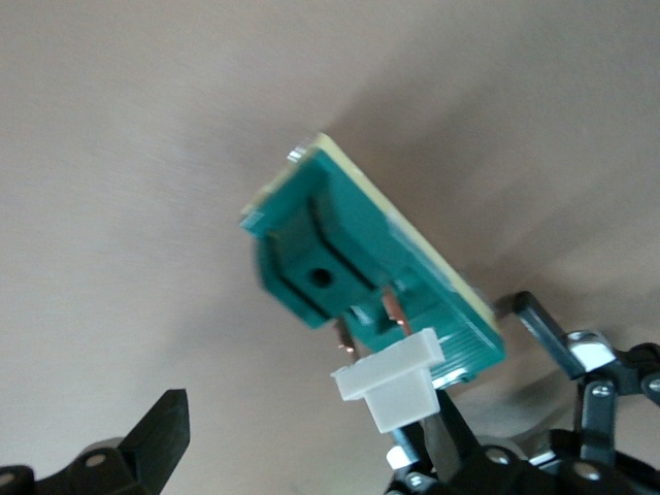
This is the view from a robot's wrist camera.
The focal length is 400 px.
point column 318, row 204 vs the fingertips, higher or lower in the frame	higher
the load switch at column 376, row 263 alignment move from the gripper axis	2.5 centimetres right, 5.8 centimetres up
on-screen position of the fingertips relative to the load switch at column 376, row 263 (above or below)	below
